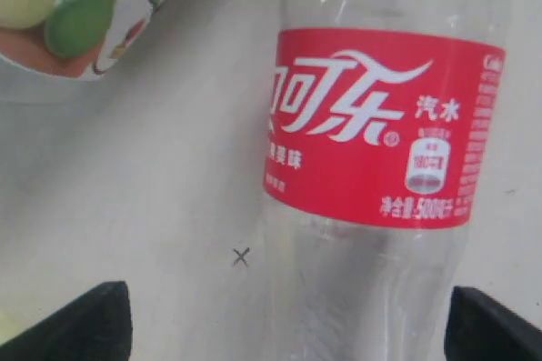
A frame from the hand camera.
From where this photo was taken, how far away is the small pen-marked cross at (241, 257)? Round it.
Approximately 18 cm.

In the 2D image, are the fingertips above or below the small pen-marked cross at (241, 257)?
In the 2D image, the fingertips are below the small pen-marked cross at (241, 257).

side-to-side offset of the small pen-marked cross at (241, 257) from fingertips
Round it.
Probably 2 cm left.

